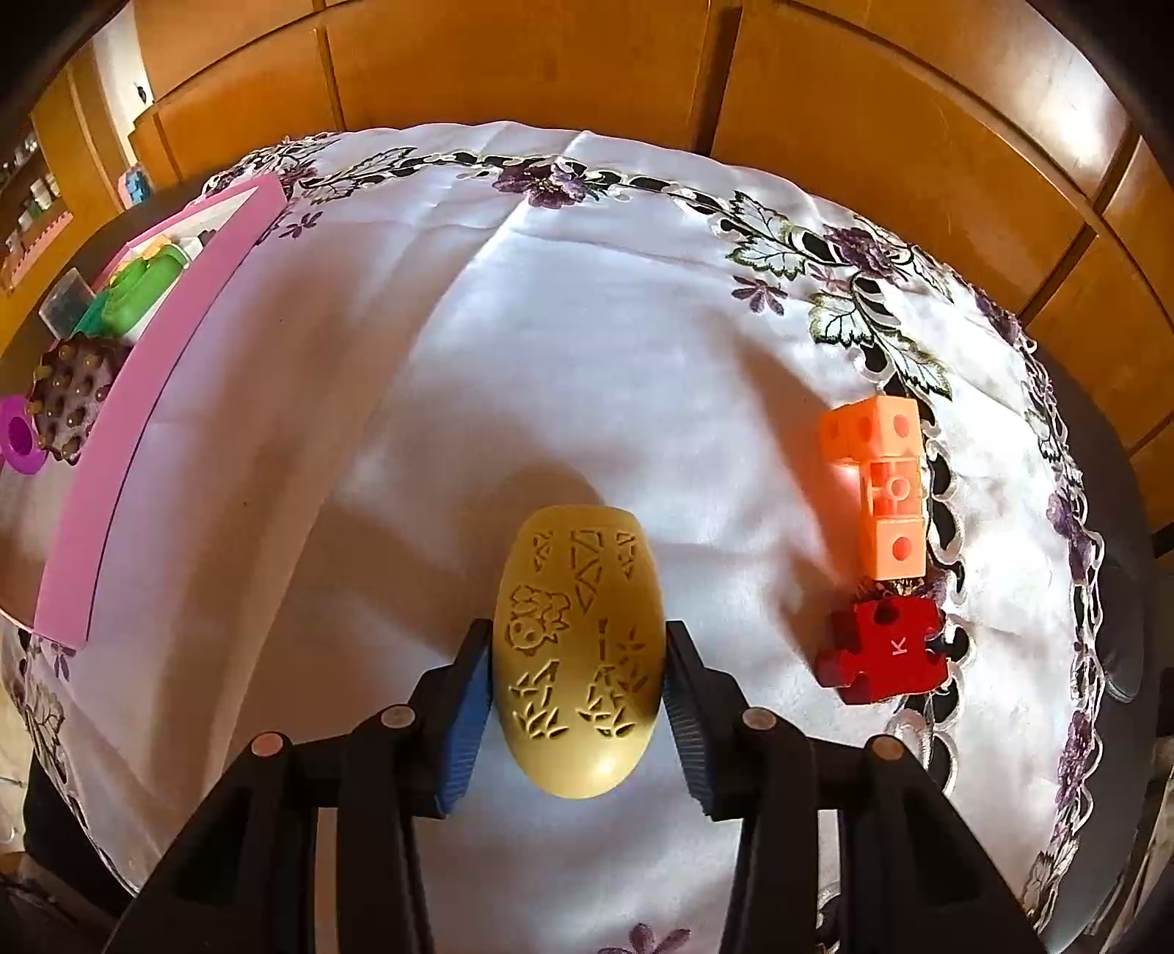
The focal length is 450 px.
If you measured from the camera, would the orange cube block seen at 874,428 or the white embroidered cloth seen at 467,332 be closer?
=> the orange cube block
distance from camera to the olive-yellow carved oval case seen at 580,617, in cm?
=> around 10.2 cm
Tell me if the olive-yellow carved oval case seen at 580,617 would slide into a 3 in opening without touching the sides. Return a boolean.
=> true
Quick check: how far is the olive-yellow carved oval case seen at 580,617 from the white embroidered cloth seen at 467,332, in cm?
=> around 12.1 cm
